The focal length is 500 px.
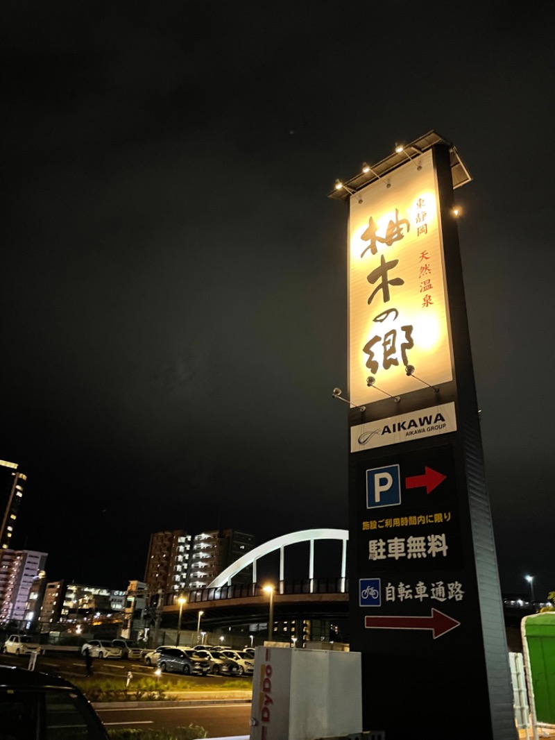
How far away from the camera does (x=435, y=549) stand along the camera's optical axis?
1002cm

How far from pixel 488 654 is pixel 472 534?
6.72 ft

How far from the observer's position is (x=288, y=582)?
223ft

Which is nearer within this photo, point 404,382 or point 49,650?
point 404,382

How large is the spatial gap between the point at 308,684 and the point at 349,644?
95.6 inches

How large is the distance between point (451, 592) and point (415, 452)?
290 cm

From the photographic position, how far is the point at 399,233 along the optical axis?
14000mm

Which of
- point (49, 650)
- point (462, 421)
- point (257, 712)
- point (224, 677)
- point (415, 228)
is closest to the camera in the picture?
point (257, 712)

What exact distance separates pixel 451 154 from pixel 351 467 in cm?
1014

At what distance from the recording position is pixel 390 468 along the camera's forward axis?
450 inches

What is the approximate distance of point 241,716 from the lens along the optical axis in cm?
1633

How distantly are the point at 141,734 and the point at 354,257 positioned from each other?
12906mm

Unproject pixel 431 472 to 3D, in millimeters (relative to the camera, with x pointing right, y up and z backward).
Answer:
(3270, -2167, -10672)

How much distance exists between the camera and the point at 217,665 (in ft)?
113

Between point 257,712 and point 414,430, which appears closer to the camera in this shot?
point 257,712

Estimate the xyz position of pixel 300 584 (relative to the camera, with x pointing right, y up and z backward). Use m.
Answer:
(3.08, -28.45, -66.75)

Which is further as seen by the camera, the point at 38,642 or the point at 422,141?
the point at 38,642

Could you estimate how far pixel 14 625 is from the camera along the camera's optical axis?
74.5 meters

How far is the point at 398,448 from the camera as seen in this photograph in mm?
11531

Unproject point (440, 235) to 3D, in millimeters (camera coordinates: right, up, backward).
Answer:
(4236, 3480, -13062)

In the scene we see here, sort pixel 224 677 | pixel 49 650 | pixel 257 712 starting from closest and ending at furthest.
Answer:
pixel 257 712
pixel 224 677
pixel 49 650

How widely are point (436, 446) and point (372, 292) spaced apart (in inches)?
194

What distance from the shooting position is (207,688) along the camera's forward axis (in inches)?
862
